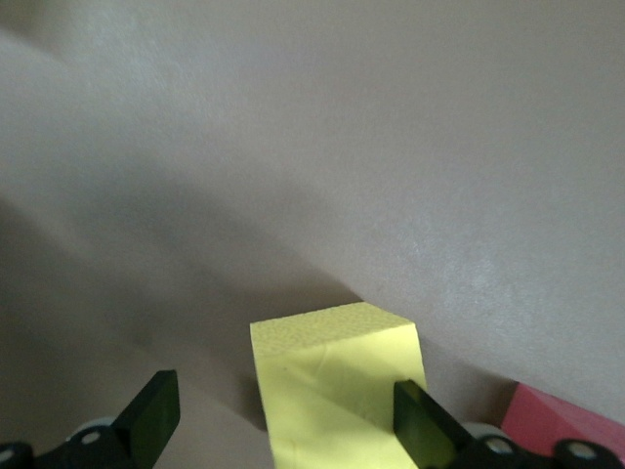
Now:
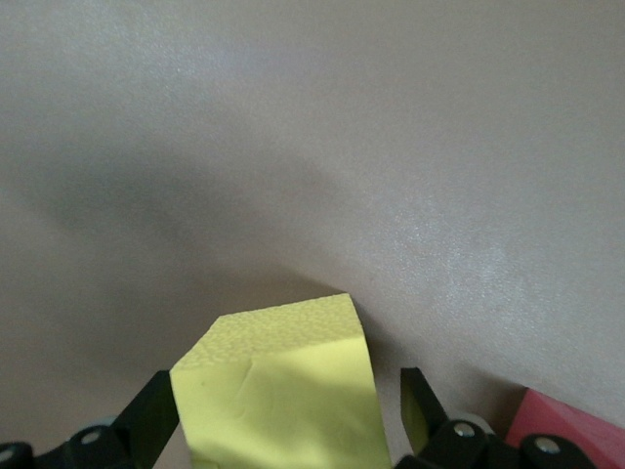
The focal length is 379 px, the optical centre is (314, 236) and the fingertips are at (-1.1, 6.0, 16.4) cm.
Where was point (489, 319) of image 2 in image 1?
[482, 322]
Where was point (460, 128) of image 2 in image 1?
[451, 157]
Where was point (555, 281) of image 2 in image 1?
[538, 288]
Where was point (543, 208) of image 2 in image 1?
[525, 225]
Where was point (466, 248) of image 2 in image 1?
[459, 261]
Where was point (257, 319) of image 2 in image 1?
[295, 323]
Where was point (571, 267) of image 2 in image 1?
[551, 275]
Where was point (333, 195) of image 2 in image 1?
[342, 218]
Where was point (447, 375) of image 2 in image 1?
[447, 372]
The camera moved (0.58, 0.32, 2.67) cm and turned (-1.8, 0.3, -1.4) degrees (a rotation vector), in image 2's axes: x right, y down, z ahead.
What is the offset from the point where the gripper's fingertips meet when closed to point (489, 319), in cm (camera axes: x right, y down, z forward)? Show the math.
Match in image 1: (482, 322)
Lens distortion: small
Without the rotation = (482, 322) rotated by (1.8, -0.3, 1.4) degrees = (477, 313)
Shift in x = 477 - 489 = -12 px
Pixels from centre = 477 - 314 = 163 px
Depth = (focal length × move right - pixels from centre × move ahead) / shift = (379 × 0.58 - 163 × 2.67) / (-12) = (219.82 - 435.21) / (-12) = -215.39 / (-12) = 17.9 cm
Right of the camera = (x - centre x) × depth / focal length = (489 - 314) × 17.9 / 379 = 8.3 cm
Down from the camera = (y - centre y) × depth / focal length = (319 - 236) × 17.9 / 379 = 3.9 cm
Offset = (right, down, depth) - fingertips = (8.3, 3.9, 17.9) - (-1.1, 6.0, 16.4) = (9.4, -2.1, 1.5) cm
Between the fingers? no
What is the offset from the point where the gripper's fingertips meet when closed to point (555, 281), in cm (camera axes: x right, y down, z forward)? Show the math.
Match in image 1: (538, 288)
Lens distortion: small
Without the rotation = (538, 288) rotated by (1.8, -0.3, 1.4) degrees = (533, 281)
Shift in x = 533 - 555 = -22 px
Pixels from centre = 533 - 314 = 219 px
Depth = (focal length × move right - pixels from centre × move ahead) / shift = (379 × 0.58 - 219 × 2.67) / (-22) = (219.82 - 584.73) / (-22) = -364.91 / (-22) = 16.6 cm
Right of the camera = (x - centre x) × depth / focal length = (555 - 314) × 16.6 / 379 = 10.6 cm
Down from the camera = (y - centre y) × depth / focal length = (281 - 236) × 16.6 / 379 = 2.0 cm
Offset = (right, down, depth) - fingertips = (10.6, 2.0, 16.6) - (-1.1, 6.0, 16.4) = (11.7, -4.0, 0.2) cm
Between the fingers? no
